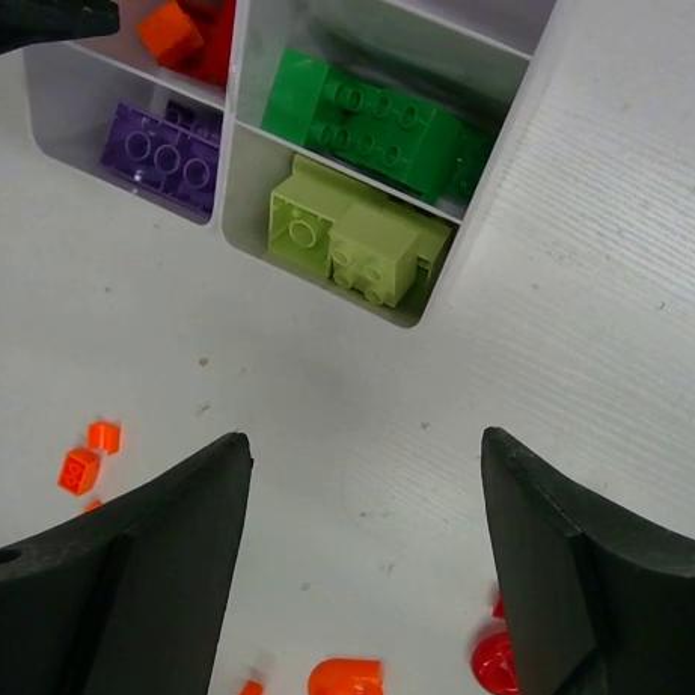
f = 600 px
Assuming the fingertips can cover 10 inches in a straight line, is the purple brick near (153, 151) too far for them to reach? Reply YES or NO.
NO.
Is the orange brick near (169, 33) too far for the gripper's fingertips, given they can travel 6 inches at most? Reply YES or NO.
YES.
